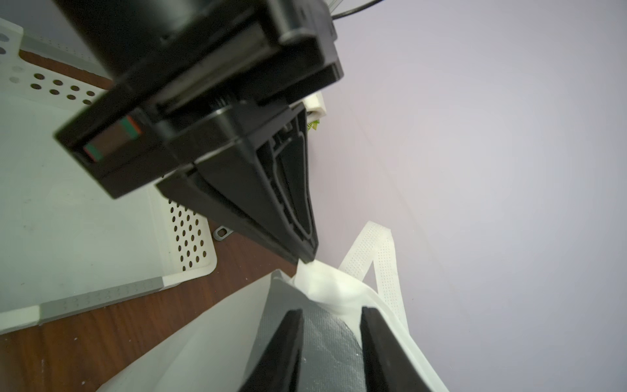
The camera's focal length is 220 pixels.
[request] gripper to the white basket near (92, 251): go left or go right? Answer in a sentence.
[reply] The lateral correction needed for the white basket is to the left.
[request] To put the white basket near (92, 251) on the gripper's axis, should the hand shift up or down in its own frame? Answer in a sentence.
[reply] In gripper coordinates, pointing straight at the white basket near (92, 251) requires the gripper to move down.
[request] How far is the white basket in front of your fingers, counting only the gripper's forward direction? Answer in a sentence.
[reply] Projected onto the approach axis, the distance from the fingertips to the white basket comes to 6.0 inches.
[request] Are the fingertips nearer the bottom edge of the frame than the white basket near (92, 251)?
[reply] Yes.
